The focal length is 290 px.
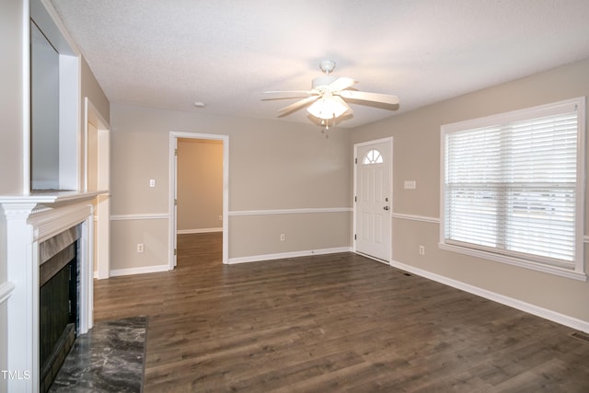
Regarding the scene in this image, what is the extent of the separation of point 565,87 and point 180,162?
24.8ft

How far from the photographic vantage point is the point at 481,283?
3.51 m

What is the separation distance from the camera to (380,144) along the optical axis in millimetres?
5086

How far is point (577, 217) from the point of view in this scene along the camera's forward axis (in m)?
2.70

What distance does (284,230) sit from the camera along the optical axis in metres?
5.31

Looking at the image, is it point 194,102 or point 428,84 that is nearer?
point 428,84

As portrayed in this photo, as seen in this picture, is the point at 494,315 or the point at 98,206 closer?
the point at 494,315

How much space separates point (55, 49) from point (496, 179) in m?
4.50

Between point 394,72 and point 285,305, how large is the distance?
2.73 metres

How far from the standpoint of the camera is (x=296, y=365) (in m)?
2.14

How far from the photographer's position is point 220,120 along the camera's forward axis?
4.79 metres

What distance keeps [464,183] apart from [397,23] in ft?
7.99

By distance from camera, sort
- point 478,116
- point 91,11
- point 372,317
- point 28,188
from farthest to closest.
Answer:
1. point 478,116
2. point 372,317
3. point 91,11
4. point 28,188

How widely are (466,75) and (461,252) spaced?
2.14 m

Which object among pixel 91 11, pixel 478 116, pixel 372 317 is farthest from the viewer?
pixel 478 116

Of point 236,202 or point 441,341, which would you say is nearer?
point 441,341

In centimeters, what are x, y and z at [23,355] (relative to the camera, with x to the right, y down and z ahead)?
(-131, 77, 141)

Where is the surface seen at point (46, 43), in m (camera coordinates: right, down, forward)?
(-1.89, -1.17, 2.22)

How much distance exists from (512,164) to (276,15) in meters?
2.96

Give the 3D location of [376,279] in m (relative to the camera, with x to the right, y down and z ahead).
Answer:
(1.17, 1.17, 4.11)

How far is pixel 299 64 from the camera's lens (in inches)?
111

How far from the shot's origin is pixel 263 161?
5.12 metres

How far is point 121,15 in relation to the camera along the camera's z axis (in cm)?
205
